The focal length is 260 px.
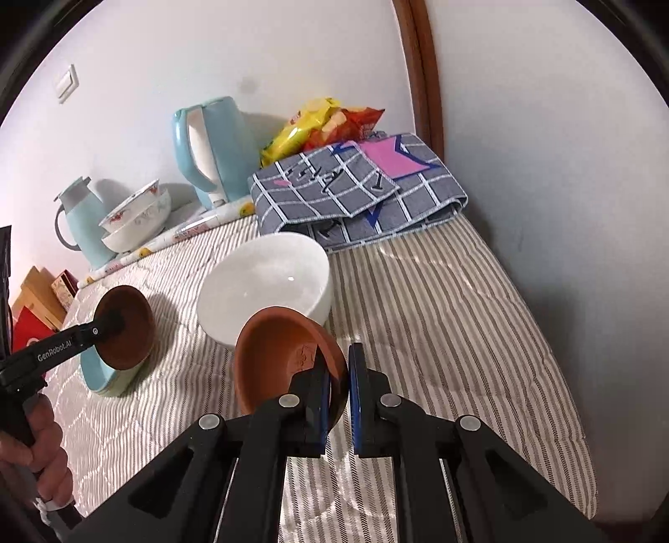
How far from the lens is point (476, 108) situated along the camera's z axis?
31.8cm

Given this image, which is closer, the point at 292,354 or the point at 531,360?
the point at 292,354

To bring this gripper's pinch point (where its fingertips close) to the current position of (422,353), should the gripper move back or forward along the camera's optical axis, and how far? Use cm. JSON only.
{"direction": "forward", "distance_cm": 6.9}

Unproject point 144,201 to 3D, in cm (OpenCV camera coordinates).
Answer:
(-39.5, -16.8, 38.9)

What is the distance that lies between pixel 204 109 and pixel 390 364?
0.451m

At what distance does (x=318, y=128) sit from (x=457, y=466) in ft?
1.534

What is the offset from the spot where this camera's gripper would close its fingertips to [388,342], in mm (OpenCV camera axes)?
(40, 13, 82)

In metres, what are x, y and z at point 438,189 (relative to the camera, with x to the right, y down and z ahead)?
(0.117, -0.113, 0.276)

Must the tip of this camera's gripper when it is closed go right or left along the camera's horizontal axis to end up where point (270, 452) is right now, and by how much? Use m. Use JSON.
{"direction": "left", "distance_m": 0.019}

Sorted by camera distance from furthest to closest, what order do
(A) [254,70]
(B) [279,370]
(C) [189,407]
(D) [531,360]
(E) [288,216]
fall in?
(A) [254,70]
(E) [288,216]
(C) [189,407]
(D) [531,360]
(B) [279,370]

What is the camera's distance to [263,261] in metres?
0.249

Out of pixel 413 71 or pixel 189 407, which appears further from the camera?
pixel 413 71

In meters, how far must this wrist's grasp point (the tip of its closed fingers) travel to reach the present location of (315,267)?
0.106

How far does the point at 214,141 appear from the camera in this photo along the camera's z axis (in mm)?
343

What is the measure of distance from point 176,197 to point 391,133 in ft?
1.810

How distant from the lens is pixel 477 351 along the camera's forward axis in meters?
0.188

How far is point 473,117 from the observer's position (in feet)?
1.113

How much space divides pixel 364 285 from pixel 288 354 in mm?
143

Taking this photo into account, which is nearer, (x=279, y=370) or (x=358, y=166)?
(x=279, y=370)

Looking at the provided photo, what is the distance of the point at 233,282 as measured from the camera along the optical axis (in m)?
0.238

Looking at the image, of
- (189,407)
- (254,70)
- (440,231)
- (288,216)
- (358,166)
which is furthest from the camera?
(254,70)

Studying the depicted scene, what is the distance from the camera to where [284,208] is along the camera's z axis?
276mm

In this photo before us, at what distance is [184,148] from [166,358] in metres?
0.291

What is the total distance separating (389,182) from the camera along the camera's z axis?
0.306 metres

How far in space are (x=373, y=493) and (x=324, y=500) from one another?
35 millimetres

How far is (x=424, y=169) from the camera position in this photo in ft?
0.990

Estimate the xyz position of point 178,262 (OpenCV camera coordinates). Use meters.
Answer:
(-0.267, -0.036, 0.365)
